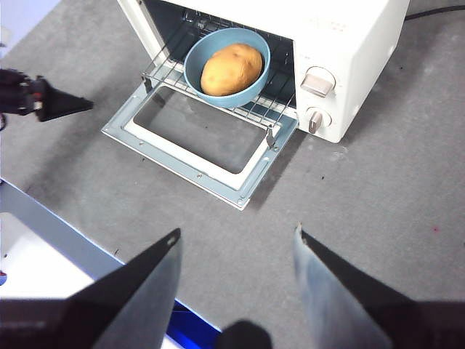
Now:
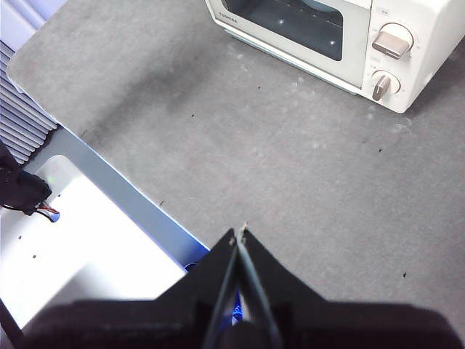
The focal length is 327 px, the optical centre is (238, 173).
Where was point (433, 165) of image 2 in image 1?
[371, 187]
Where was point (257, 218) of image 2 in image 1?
[216, 255]
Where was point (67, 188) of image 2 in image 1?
[15, 248]
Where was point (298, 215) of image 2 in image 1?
[255, 248]
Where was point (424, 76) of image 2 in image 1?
[351, 109]
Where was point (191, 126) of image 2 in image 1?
[142, 170]
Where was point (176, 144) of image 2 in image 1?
[128, 189]
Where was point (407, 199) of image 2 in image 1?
[352, 221]
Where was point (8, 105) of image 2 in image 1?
out of view
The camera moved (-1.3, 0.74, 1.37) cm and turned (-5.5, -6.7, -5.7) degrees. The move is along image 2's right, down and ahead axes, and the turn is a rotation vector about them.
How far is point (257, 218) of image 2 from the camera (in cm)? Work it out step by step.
Same point in image 1: (216, 255)
Lens distortion: small
Without the rotation = (216, 255) rotated by (5.5, 6.7, 5.7) degrees = (248, 222)
Shift in x = 248 - 257 = -9 px, too small to triangulate
Estimated depth ≈ 46.6 cm
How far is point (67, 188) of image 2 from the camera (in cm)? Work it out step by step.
Same point in image 1: (15, 248)
Lens distortion: small
Without the rotation = (15, 248) rotated by (5.5, 6.7, 5.7) degrees = (65, 193)
Shift in y = 193 - 188 = 5 px, too small to triangulate
Estimated depth ≈ 56.6 cm
